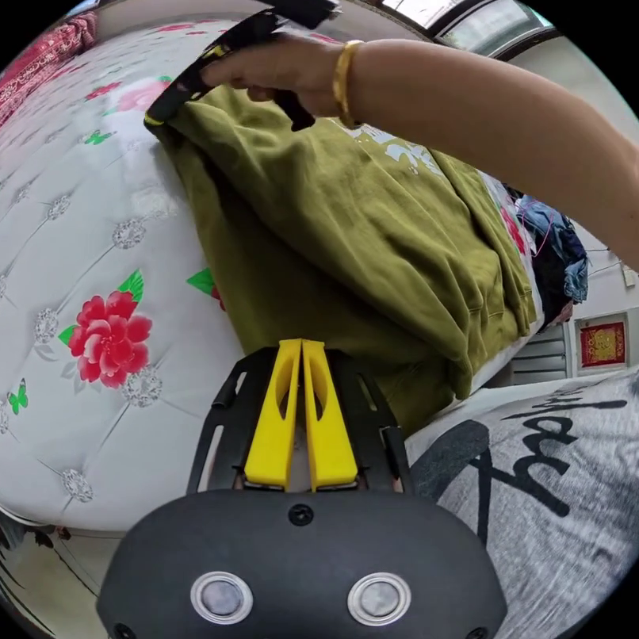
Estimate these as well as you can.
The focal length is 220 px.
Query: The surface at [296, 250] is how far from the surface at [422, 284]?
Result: 0.124 m
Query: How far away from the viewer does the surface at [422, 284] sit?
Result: 0.205 m
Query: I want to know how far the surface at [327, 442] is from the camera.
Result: 0.068 m
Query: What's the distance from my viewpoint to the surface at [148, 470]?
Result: 0.117 m
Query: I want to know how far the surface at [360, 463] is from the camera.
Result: 0.061 m
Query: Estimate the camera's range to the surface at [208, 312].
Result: 0.168 m
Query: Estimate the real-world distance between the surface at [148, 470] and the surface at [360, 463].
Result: 0.175 m
